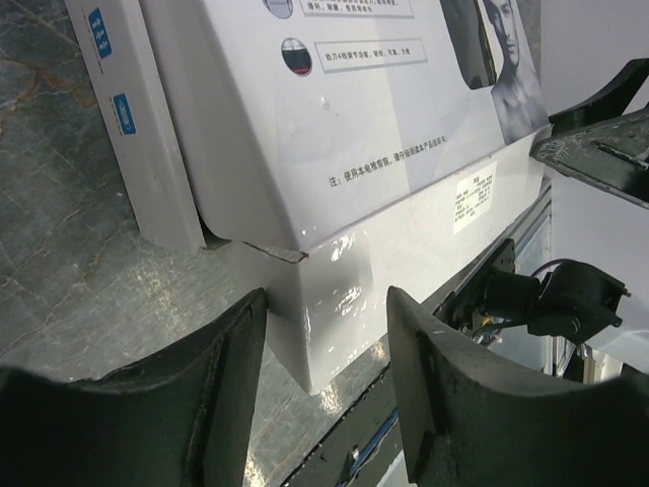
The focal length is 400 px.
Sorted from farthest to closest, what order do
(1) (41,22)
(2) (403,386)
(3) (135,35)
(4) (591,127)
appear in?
(4) (591,127)
(1) (41,22)
(3) (135,35)
(2) (403,386)

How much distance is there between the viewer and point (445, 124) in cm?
19.1

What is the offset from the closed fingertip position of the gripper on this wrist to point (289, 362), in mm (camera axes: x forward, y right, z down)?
(3, -14, 27)

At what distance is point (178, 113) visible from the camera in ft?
0.471

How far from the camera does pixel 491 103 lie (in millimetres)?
227

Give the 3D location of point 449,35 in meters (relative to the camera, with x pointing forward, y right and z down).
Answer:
(0.202, 0.061, -0.108)

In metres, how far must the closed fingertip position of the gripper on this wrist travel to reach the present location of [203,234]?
0.058

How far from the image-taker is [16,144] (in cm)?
16.3

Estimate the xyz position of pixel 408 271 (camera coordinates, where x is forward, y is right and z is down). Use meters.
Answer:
(0.174, 0.034, 0.012)

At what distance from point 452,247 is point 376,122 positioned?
80 mm

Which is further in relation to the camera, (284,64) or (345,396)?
(345,396)

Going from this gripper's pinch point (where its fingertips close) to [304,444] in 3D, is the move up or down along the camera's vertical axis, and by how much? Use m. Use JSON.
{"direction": "down", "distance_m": 0.146}

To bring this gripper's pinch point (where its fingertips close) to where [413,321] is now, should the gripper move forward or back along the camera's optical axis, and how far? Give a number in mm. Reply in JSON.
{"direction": "back", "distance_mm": 44}

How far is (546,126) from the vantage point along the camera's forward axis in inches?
11.02

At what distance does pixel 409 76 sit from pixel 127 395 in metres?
0.167

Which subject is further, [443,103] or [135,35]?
[443,103]

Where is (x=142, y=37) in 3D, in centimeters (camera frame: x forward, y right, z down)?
(13.7, -6.5, -7.2)

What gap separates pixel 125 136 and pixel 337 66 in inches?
3.80

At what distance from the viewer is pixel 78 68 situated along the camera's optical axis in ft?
0.573

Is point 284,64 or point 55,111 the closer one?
point 284,64

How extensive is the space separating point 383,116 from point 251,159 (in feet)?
0.208

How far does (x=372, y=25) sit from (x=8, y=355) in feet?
0.686

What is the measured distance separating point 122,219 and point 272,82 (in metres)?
0.119

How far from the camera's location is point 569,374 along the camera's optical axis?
1052 mm

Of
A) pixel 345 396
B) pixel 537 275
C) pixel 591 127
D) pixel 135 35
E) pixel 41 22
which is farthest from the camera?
pixel 537 275

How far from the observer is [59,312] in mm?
183

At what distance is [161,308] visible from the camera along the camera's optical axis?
0.219 metres
